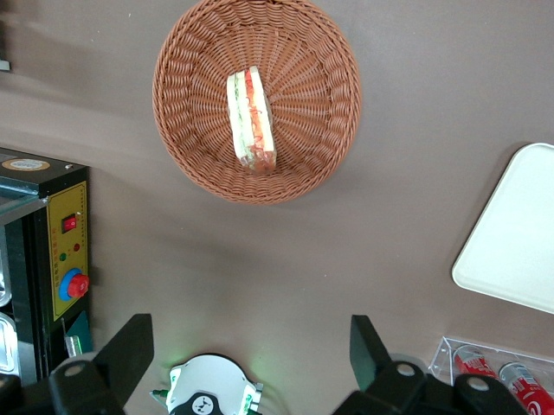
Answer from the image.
does the gripper need to shift left to line up with the basket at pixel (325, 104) Answer: no
does the gripper need to shift left to line up with the sandwich Answer: yes
How far above or below the gripper's pointing line is the sandwich in the wrist camera image (millimetres)? Answer: up 122 mm
How far does the sandwich lie from the point of view of this shot (millimetres)? Answer: around 433 mm
Quick check: fingertips to the basket, along the approach axis, how far (millimetres)? Answer: around 368 mm
Measure how far the basket sits above or below the gripper's centerline in the wrist view. (in millimetres) Answer: up 155 mm
